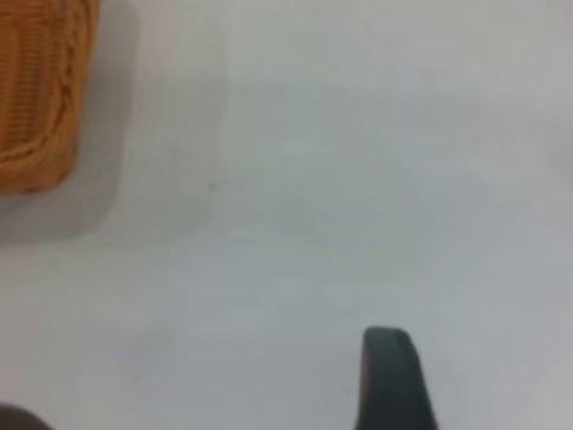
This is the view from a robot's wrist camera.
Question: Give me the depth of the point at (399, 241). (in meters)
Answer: around 0.450 meters

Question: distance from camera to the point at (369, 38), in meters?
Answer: around 0.511 meters

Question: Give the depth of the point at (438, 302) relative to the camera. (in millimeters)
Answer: around 436 millimeters

